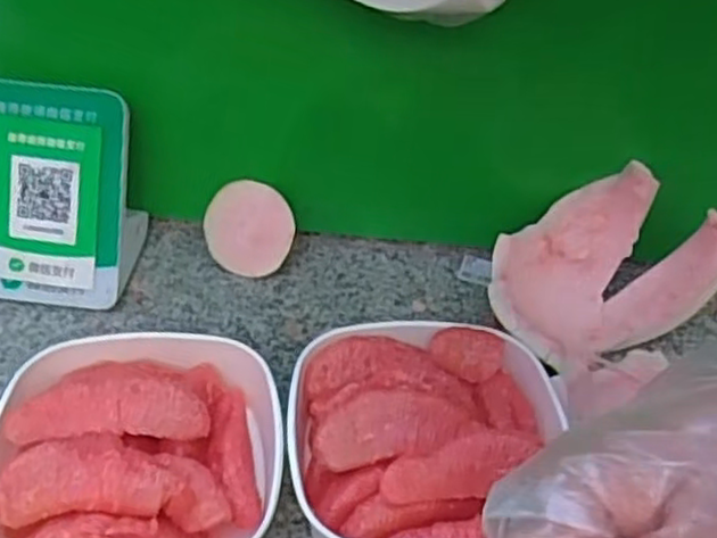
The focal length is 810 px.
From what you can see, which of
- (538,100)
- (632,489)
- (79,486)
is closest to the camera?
(632,489)

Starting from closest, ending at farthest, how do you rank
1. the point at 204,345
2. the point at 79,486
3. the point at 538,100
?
the point at 79,486
the point at 204,345
the point at 538,100

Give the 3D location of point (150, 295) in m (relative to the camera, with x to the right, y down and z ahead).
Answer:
(-0.160, 0.020, 0.619)

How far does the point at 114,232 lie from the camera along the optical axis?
0.59 meters

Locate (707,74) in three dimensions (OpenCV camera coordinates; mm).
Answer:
(263, -147, 621)

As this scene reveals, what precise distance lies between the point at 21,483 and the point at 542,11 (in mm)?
418

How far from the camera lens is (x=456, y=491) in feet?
1.49

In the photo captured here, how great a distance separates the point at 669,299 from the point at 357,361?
243mm

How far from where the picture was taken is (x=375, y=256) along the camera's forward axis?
26.20 inches

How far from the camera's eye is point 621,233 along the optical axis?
0.60 m

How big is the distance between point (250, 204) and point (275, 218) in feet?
0.07

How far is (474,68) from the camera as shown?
1.873 ft

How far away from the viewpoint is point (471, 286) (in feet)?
2.13

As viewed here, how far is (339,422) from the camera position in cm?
46.6

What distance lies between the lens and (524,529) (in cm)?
23.3

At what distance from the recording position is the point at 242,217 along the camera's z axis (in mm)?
629

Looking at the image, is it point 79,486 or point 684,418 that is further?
point 79,486

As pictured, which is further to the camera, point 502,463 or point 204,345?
point 204,345

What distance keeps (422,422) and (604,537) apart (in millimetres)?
247

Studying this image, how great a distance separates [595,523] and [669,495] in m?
0.02

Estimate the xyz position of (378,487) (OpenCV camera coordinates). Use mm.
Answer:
(11, 123, 460)

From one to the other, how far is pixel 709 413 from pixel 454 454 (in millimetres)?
230

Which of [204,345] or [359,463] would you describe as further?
[204,345]
